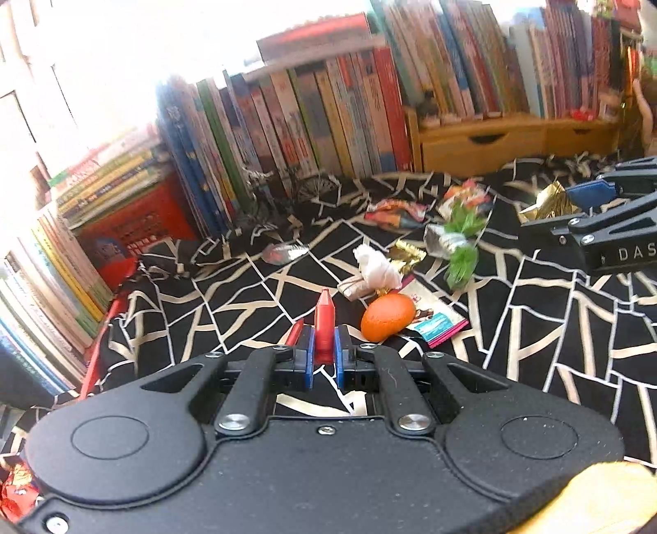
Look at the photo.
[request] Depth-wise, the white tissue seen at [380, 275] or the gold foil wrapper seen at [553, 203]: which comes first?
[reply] The gold foil wrapper.
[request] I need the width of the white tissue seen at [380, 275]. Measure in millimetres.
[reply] 30 millimetres.
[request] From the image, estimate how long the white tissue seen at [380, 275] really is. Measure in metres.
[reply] 0.055 metres.
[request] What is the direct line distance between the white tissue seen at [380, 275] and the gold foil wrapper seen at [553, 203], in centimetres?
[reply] 17.5 centimetres.
